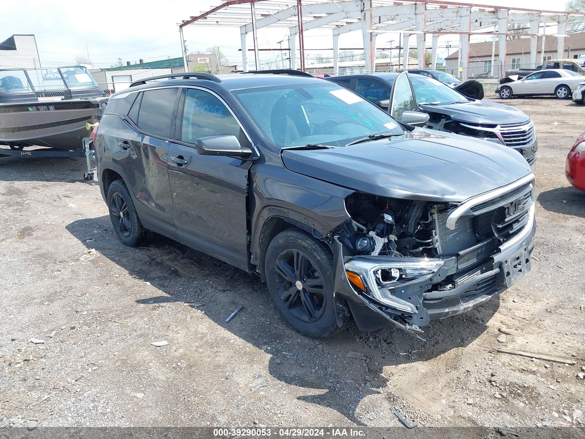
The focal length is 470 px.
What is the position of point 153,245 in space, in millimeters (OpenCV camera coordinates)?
(-1759, 326, 5918)

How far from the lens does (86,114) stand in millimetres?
10188

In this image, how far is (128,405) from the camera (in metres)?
3.03

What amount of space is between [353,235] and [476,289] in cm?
93

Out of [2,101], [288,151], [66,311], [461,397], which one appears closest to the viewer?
[461,397]

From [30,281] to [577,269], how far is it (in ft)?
18.4

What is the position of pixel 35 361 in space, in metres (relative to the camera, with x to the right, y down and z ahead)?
(-1.96, 1.08, 3.57)

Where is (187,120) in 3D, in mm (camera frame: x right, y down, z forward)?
(-1005, -955, 4492)

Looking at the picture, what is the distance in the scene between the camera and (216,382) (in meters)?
3.21

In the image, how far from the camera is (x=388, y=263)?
2932 mm

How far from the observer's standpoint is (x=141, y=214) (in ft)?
17.5

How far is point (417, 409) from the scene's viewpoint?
2.86 m

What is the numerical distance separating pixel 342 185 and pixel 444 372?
57.5 inches

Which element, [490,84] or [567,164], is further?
[490,84]

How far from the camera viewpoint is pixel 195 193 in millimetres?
4320

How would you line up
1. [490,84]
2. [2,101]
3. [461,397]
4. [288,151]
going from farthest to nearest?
[490,84], [2,101], [288,151], [461,397]

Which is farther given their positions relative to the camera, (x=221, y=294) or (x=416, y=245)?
(x=221, y=294)

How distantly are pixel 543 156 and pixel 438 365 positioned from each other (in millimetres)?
7920

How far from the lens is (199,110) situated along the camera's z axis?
439 cm

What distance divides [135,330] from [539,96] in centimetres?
2594

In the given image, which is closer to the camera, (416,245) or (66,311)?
(416,245)

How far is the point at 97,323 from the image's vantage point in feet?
13.4

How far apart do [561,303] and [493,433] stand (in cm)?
182
